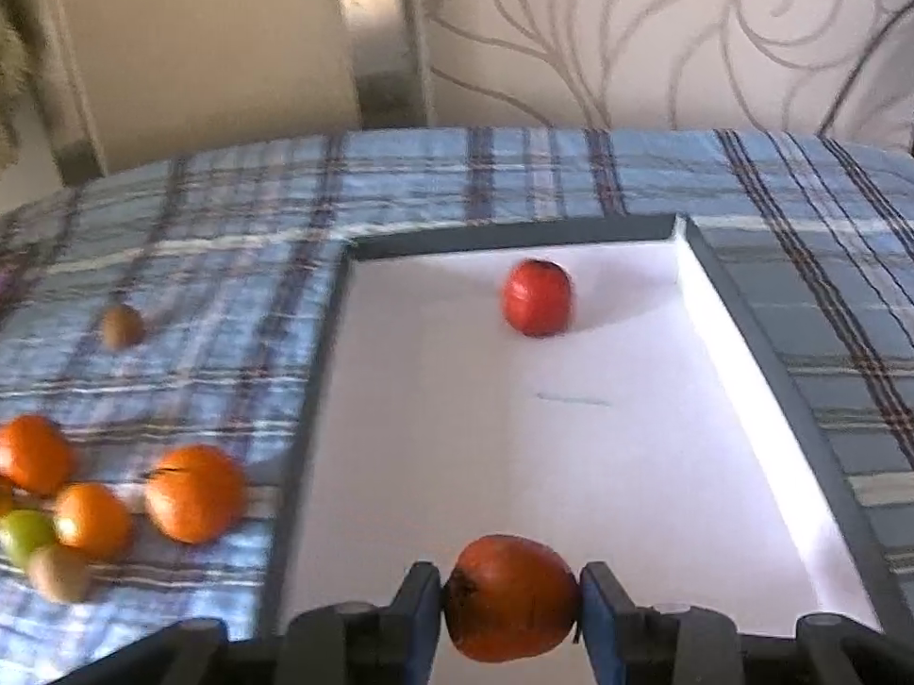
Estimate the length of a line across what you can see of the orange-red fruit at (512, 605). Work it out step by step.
Physical span ≈ 2.5 cm
Edge pixels: (501, 535), (521, 659)
Apparent span = √((521 - 501)² + (659 - 535)²) = 126 px
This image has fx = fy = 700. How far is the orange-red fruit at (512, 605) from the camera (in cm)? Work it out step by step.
Distance from the camera = focal length × physical span / apparent span = 700 × 2.5 / 126 = 13.9 cm
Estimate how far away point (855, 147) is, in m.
0.473
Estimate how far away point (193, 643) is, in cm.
7.8
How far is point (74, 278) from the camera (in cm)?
42.2
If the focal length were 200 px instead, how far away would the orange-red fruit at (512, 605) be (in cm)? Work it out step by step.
Distance from the camera = focal length × physical span / apparent span = 200 × 2.5 / 126 = 4.0 cm
